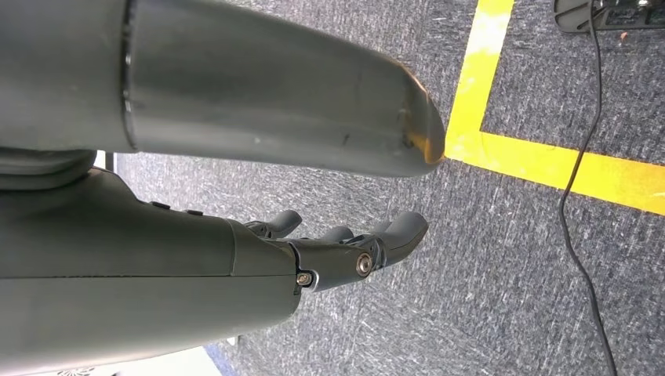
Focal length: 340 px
**Question:** how far away is the carpet seen at 510,259 from the camera in this shot
**Answer:** 0.581m.

**Question:** how far away is the spot at 429,183 from the camera in this shot
**Answer:** 0.684m.

**Question:** how far away is the spot at 639,222 from the camera in this shot
**Answer:** 0.460m.

